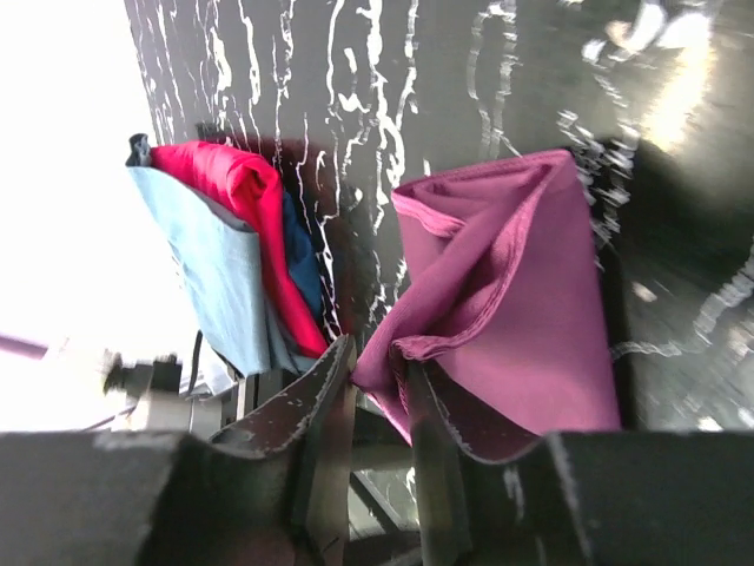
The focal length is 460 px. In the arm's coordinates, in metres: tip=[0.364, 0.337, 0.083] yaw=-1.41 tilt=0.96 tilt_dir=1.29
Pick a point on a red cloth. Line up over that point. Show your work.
Red cloth: at (243, 201)
Going straight down, the gripper lands at: (517, 281)
Gap right in the image ≈ -0.192 m
Gap up in the image ≈ -0.007 m, after correcting for the viewing angle (in raw pixels, the point is above the landing spot)
Image right, in the arm's axes = (cos(yaw), sin(yaw)) = (cos(-1.41), sin(-1.41)) = (0.160, -0.987)
Image up, in the arm's axes = (-sin(yaw), cos(yaw)) = (0.987, 0.160)
Move = gap right · image right + gap up · image up = -0.192 · (0.160, -0.987) + (-0.007) · (0.987, 0.160) = (-0.038, 0.188) m
New position = tip + move = (0.364, 0.337) + (-0.038, 0.188) = (0.326, 0.525) m
Length of the move = √((-0.038)² + 0.188²) = 0.192 m
Lined up to begin with (within 0.02 m)? 0.192 ≥ 0.02, so no
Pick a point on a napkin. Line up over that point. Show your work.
Napkin: at (518, 295)
Going straight down, the gripper lands at: (517, 281)
Gap right in the image ≈ 0.023 m
Gap up in the image ≈ 0.016 m, after correcting for the viewing angle (in raw pixels, the point is below the landing spot)
Image right, in the arm's axes = (cos(yaw), sin(yaw)) = (cos(-1.41), sin(-1.41)) = (0.160, -0.987)
Image up, in the arm's axes = (-sin(yaw), cos(yaw)) = (0.987, 0.160)
Move = gap right · image right + gap up · image up = 0.023 · (0.160, -0.987) + 0.016 · (0.987, 0.160) = (0.019, -0.020) m
New position = tip + move = (0.364, 0.337) + (0.019, -0.020) = (0.383, 0.317) m
Length of the move = √(0.019² + (-0.020)²) = 0.028 m
Lined up to begin with (within 0.02 m)? 0.028 ≥ 0.02, so no
